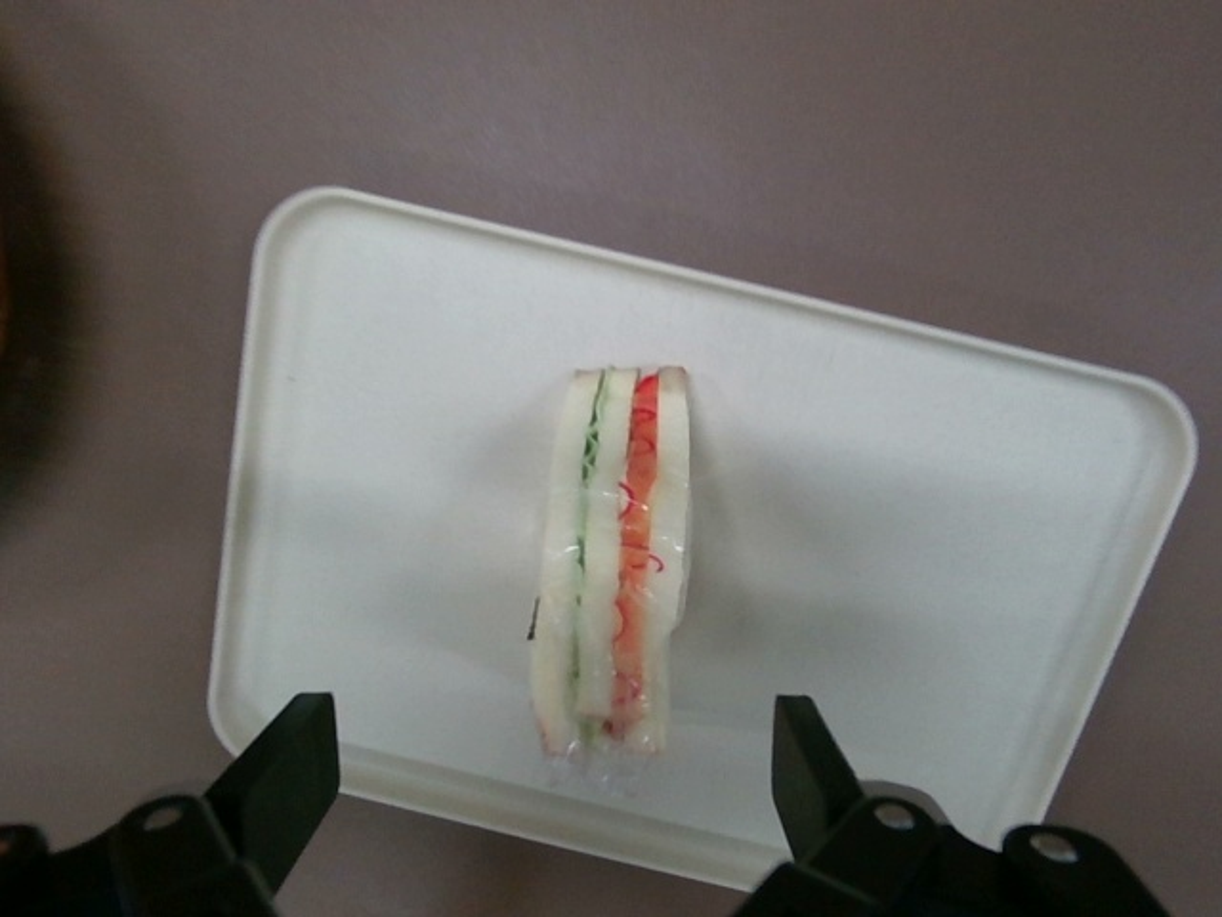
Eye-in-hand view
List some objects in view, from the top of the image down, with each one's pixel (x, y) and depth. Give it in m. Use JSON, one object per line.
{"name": "dark round object", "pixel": [35, 281], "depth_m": 0.311}
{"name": "white tray", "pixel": [948, 543], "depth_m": 0.309}
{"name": "wrapped sandwich", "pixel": [610, 600], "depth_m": 0.254}

